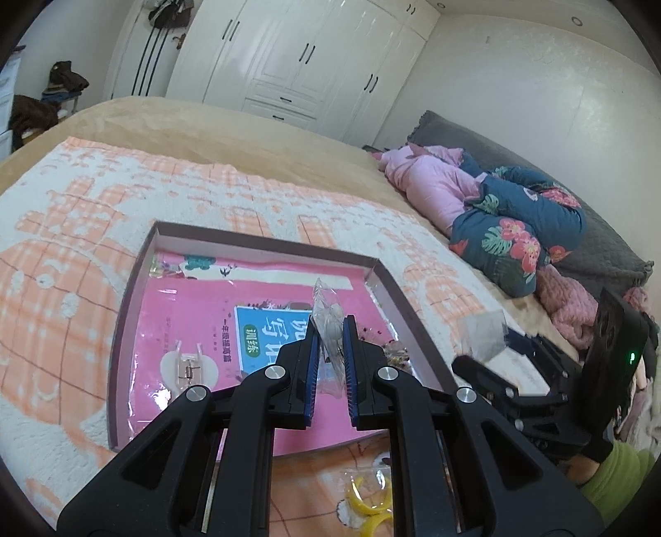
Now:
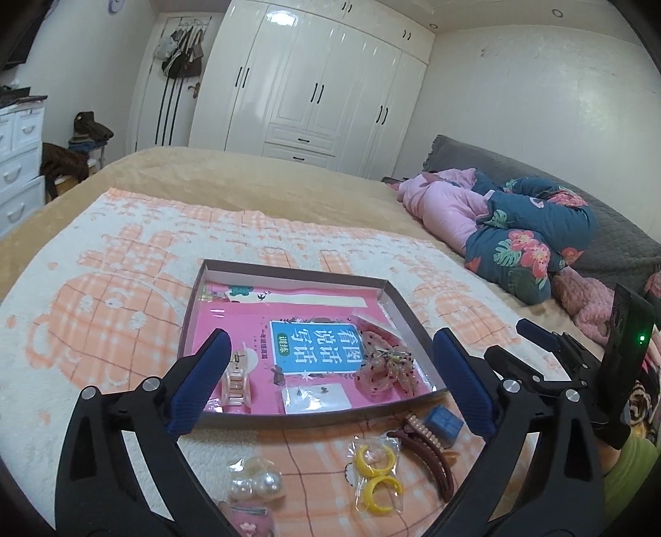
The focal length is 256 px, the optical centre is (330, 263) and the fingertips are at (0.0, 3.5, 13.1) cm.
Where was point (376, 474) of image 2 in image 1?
[374, 511]
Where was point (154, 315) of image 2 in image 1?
[89, 297]
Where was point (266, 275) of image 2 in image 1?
[231, 244]
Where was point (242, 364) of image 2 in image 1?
[197, 370]
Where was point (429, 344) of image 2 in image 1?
[427, 340]
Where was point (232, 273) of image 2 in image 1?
[190, 240]
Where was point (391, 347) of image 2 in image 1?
[386, 343]
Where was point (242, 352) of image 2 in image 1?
[196, 353]
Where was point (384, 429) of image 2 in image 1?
[378, 451]
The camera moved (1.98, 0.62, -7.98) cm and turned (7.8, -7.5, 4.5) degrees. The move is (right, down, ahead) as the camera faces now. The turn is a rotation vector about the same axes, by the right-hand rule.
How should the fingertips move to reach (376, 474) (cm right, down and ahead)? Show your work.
In image 1: (374, 511)
Lens distortion: too large to triangulate
Depth by eye ~ 16.0 cm
Right of the camera ~ 3.9 cm
Down from the camera ~ 18.1 cm
From the fingertips = (right, down, depth) - fingertips = (3.9, 18.1, 16.0) - (0.0, 3.5, 13.1) = (3.9, 14.6, 2.9) cm
Would closing now pinch that exact spot? no
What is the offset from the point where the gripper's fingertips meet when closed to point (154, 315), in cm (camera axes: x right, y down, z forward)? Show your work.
In image 1: (89, 297)
Lens distortion: too large to triangulate
Depth by eye ~ 25.2 cm
Right of the camera ~ -21.3 cm
Down from the camera ~ 6.3 cm
From the fingertips = (right, down, depth) - fingertips = (-21.3, 6.3, 25.2) - (0.0, 3.5, 13.1) = (-21.3, 2.8, 12.1) cm
Would closing now pinch that exact spot? no
